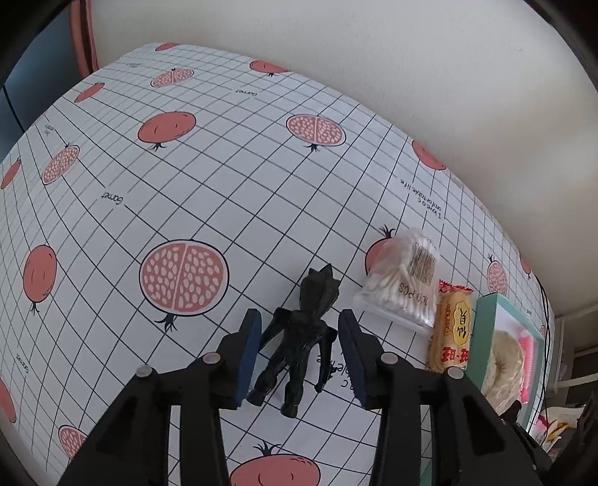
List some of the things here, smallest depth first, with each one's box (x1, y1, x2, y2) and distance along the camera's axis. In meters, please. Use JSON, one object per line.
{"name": "black action figure", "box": [247, 264, 340, 418], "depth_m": 0.135}
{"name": "wrapped rice cracker", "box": [428, 280, 473, 372], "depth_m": 0.157}

